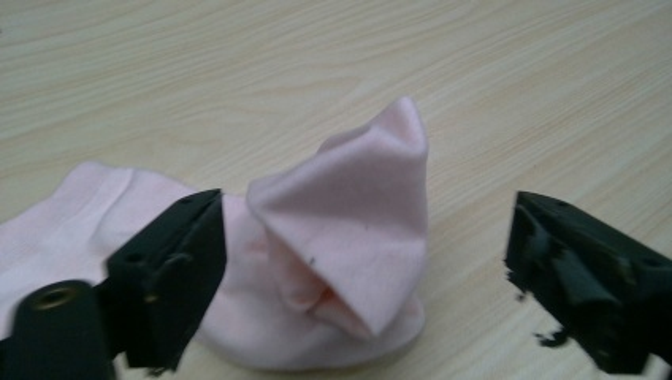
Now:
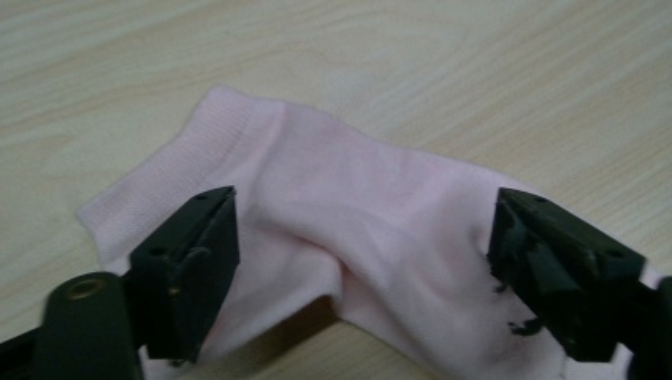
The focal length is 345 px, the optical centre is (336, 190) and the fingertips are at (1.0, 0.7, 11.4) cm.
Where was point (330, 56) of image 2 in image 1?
[180, 138]
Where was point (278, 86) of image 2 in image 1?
[139, 159]
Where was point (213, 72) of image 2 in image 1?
[93, 151]
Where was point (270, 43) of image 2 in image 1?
[139, 131]
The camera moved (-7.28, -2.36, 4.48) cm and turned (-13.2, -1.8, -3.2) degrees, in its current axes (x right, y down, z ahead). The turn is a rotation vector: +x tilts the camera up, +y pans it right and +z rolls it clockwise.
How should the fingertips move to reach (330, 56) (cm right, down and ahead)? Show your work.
In image 1: (180, 138)
Lens distortion: small
Corrected for the turn = (180, 138) rotated by (13.2, 1.8, 3.2) degrees = (189, 45)
Disparity in x = 189 - 330 = -141 px
Pixels from centre = 189 - 336 = -147 px
Depth = (focal length · move right - pixels from centre · move ahead) / disparity = (345 · (-7.28) - (-147) · 4.48) / (-141) = (-2511.6 - (-658.56)) / (-141) = -1853.04 / (-141) = 13.1 cm
Right of the camera = (x - centre x) · depth / focal length = (330 - 336) · 13.1 / 345 = -0.2 cm
Down from the camera = (y - centre y) · depth / focal length = (56 - 190) · 13.1 / 345 = -5.1 cm
Offset = (right, down, depth) - fingertips = (-0.2, -5.1, 13.1) - (1.0, 0.7, 11.4) = (-1.2, -5.8, 1.7) cm
Between the fingers? no
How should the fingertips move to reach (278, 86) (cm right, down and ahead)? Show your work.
In image 1: (139, 159)
Lens distortion: small
Corrected for the turn = (139, 159) rotated by (13.2, 1.8, 3.2) degrees = (148, 66)
Disparity in x = 148 - 278 = -130 px
Pixels from centre = 148 - 336 = -188 px
Depth = (focal length · move right - pixels from centre · move ahead) / disparity = (345 · (-7.28) - (-188) · 4.48) / (-130) = (-2511.6 - (-842.24)) / (-130) = -1669.36 / (-130) = 12.8 cm
Right of the camera = (x - centre x) · depth / focal length = (278 - 336) · 12.8 / 345 = -2.2 cm
Down from the camera = (y - centre y) · depth / focal length = (86 - 190) · 12.8 / 345 = -3.9 cm
Offset = (right, down, depth) - fingertips = (-2.2, -3.9, 12.8) - (1.0, 0.7, 11.4) = (-3.2, -4.6, 1.4) cm
Between the fingers? no
